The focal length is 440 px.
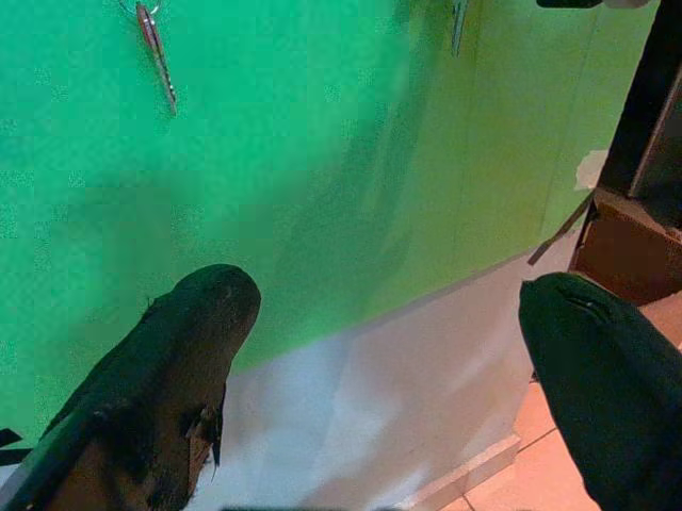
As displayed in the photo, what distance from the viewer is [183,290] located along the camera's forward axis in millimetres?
85

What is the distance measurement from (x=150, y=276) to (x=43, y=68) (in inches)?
4.95

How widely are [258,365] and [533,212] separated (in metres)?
0.305

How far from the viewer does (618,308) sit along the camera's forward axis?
0.076 m

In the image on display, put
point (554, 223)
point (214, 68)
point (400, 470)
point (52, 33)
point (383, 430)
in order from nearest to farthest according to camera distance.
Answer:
1. point (52, 33)
2. point (214, 68)
3. point (554, 223)
4. point (383, 430)
5. point (400, 470)

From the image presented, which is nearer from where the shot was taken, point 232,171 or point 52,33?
point 52,33

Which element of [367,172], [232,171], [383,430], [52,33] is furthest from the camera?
[383,430]

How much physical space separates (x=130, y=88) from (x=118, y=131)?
22 mm

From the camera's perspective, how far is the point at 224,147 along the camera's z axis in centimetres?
24.9

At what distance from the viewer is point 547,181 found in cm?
42.1

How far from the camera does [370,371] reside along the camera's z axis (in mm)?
466

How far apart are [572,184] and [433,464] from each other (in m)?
0.564

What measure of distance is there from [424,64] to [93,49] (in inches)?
7.47

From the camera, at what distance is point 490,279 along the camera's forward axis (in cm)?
47.5

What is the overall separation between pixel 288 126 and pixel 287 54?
0.132ft

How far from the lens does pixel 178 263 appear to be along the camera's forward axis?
0.905 feet

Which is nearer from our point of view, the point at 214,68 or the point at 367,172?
the point at 214,68

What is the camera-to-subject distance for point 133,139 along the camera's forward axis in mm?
223

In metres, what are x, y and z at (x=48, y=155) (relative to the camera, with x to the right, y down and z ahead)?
(-0.144, -0.048, 0.209)

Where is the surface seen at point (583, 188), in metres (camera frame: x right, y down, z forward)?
(0.255, -0.070, 0.462)

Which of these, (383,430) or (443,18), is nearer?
(443,18)

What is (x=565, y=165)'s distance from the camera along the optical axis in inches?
16.64

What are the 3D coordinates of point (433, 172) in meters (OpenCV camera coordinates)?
(0.069, -0.064, 0.339)
